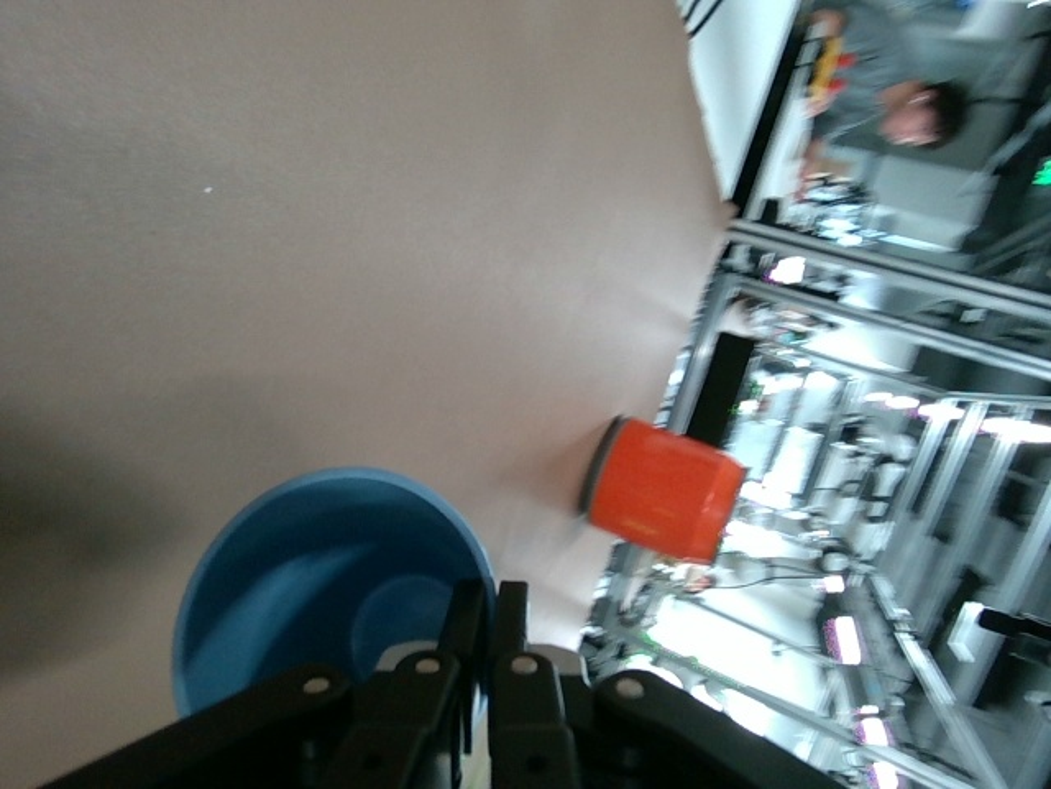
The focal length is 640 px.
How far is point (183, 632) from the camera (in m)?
0.154
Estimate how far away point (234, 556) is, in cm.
16.5
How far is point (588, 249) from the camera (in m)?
0.599
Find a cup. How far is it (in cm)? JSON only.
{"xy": [329, 592], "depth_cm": 19.6}
